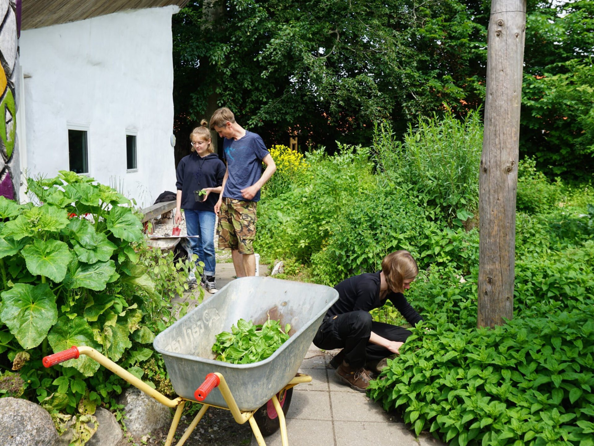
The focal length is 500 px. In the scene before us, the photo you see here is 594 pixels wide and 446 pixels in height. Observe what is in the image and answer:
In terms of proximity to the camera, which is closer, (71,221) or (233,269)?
(71,221)

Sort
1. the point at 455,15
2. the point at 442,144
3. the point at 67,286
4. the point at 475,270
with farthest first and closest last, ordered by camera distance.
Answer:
the point at 455,15
the point at 442,144
the point at 475,270
the point at 67,286

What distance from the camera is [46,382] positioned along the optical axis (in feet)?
8.57

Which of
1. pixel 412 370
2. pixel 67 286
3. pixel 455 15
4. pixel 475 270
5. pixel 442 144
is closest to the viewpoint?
pixel 67 286

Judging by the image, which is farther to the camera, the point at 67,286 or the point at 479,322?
the point at 479,322

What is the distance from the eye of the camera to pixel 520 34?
3000 millimetres

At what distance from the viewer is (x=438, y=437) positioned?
293cm

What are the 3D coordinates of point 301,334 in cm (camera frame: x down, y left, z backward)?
(56, -2, -251)

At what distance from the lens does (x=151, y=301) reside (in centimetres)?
327

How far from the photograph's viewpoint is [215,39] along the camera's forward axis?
15148mm

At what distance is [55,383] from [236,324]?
1080 millimetres

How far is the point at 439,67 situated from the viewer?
1605 cm

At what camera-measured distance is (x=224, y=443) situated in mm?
2867

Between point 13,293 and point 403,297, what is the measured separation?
2459 mm

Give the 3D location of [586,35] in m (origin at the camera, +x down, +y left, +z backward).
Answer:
(-5.13, -7.91, -13.73)

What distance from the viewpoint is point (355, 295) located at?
3.59 metres

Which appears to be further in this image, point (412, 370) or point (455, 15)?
point (455, 15)

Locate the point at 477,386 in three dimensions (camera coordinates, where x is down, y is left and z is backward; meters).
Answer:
(0.90, -0.99, -2.76)

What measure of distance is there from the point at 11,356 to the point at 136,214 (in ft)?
3.93

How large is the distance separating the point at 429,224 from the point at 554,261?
1216 millimetres

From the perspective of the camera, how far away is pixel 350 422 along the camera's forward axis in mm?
3107

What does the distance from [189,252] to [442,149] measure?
321cm

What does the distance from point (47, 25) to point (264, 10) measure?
340 inches
